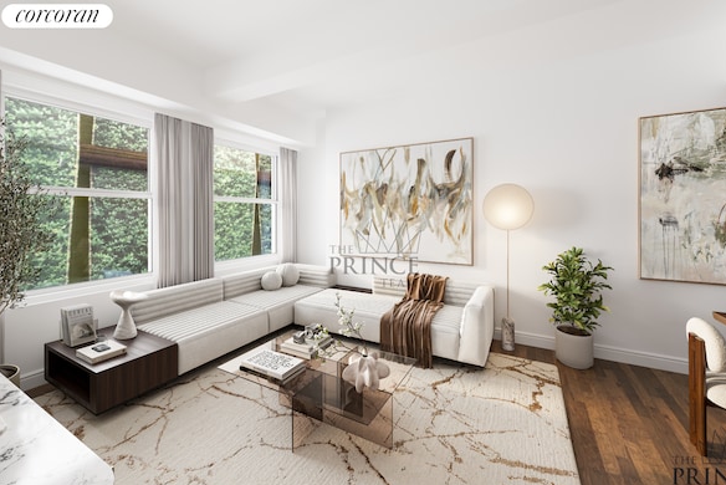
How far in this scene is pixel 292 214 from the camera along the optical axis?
4.90 meters

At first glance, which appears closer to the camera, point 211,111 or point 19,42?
point 19,42

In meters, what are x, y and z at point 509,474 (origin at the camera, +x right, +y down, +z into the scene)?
(0.78, 1.24, 1.62)

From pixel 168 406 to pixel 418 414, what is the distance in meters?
1.79

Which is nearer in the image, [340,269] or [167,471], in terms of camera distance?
[167,471]

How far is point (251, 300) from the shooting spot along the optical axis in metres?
3.60

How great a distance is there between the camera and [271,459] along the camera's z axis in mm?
1783

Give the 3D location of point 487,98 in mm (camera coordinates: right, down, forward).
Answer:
(1363, -1558, 3353)

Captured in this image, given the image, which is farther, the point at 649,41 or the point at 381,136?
the point at 381,136

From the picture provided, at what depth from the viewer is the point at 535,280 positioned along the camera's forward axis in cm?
318

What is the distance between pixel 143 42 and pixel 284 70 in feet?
4.11

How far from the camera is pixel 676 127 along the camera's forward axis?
8.43 feet

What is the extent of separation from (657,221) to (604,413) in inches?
68.2

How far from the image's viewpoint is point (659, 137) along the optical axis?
2628 mm

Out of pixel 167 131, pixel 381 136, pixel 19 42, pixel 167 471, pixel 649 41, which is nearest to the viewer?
pixel 167 471

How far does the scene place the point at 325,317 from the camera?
11.3 ft

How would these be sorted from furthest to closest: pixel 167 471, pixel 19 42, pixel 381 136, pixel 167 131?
pixel 381 136 → pixel 167 131 → pixel 19 42 → pixel 167 471

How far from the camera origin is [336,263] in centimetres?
451

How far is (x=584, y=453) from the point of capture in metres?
1.76

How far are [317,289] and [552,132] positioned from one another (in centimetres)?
323

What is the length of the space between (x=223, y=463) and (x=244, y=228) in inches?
123

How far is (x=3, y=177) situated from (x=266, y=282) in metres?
2.44

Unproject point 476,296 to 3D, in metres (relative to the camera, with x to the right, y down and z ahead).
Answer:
(1.10, 0.52, 2.96)
